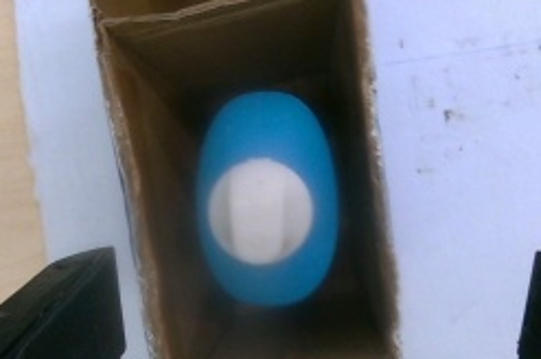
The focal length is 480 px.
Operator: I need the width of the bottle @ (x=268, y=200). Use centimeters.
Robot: It's about 4.9 cm across.
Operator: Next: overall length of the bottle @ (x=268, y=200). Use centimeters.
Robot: It comes to about 8.0 cm.
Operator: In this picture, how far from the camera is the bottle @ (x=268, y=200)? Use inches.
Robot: About 5.5 in.
